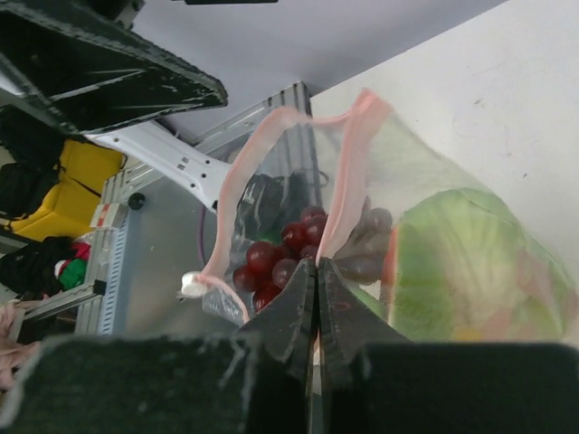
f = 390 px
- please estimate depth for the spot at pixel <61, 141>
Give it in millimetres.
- approx. 2392mm
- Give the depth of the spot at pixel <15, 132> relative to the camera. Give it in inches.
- approx. 86.9in
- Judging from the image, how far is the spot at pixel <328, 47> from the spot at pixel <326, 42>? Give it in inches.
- approx. 0.5in
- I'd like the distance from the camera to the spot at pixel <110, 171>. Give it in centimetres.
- approx. 260.9cm
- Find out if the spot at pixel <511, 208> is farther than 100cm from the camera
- no
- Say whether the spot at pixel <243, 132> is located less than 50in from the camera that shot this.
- yes
